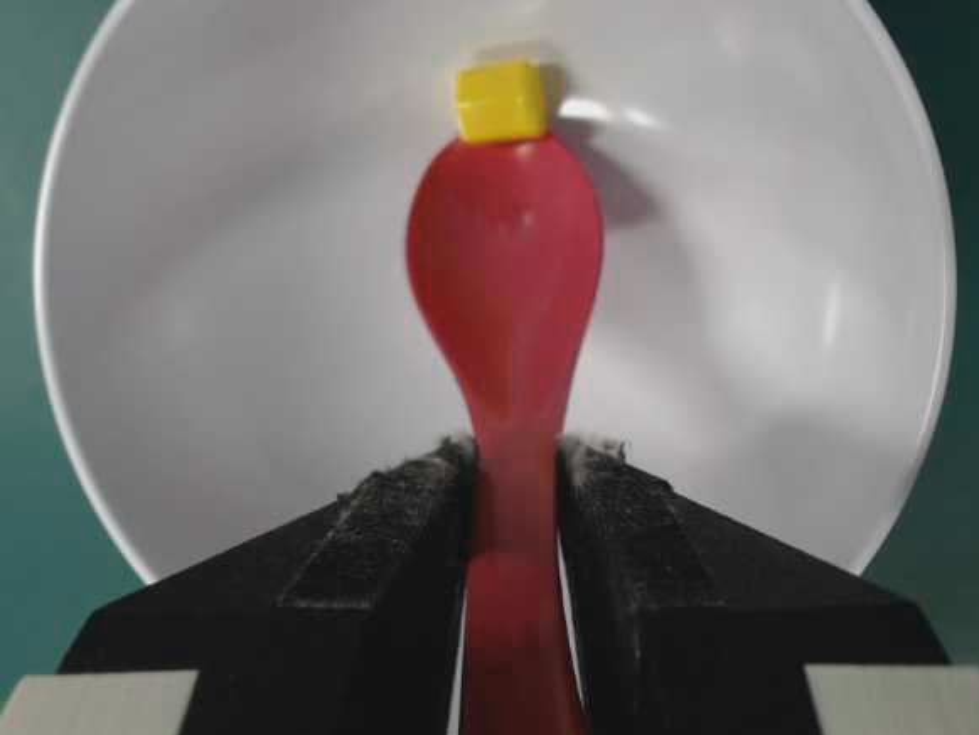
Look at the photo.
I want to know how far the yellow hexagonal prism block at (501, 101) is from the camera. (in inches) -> I'd estimate 7.4 inches.
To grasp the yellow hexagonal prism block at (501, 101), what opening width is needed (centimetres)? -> It measures about 1.5 centimetres.
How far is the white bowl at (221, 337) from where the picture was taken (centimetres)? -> Roughly 21.1 centimetres.
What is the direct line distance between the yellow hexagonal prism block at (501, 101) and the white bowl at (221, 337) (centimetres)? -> About 7.1 centimetres apart.
